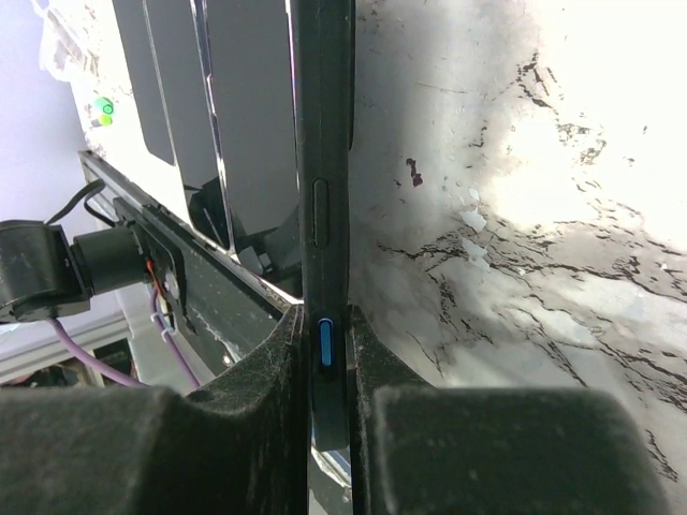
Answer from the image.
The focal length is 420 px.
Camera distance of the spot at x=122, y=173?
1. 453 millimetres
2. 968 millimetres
1
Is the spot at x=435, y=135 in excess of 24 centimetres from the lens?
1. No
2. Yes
1
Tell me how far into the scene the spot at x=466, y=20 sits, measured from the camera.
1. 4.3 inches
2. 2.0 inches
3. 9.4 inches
1
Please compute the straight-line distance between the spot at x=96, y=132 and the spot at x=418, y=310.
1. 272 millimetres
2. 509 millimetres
2
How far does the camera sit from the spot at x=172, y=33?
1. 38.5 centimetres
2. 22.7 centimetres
2
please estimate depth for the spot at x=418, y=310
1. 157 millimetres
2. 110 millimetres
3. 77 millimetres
1
